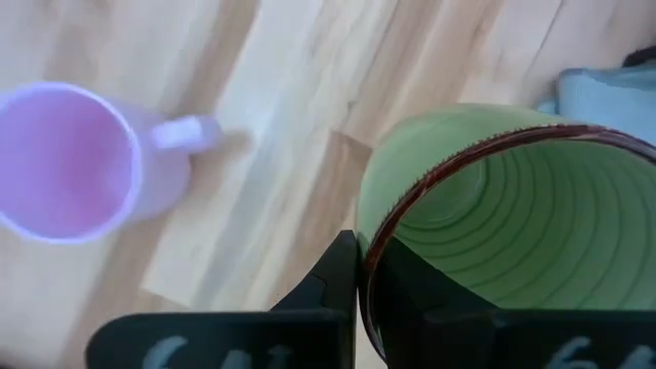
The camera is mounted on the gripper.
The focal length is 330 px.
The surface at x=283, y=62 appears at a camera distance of 266mm.
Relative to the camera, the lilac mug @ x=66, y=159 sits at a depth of 216mm.
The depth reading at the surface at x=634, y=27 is 277mm.
